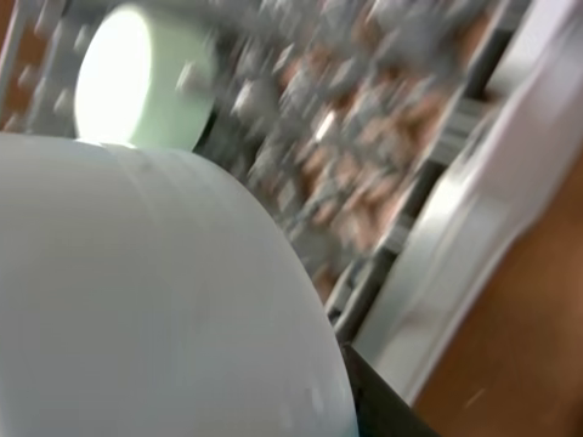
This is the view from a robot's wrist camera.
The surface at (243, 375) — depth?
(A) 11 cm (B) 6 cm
B
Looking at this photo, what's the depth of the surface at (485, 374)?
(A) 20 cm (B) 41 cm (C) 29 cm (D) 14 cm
A
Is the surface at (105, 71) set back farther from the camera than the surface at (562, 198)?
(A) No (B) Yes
B
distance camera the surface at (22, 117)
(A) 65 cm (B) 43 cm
B
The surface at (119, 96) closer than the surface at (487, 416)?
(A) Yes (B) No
B
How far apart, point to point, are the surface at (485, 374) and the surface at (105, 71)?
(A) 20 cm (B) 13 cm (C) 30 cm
C
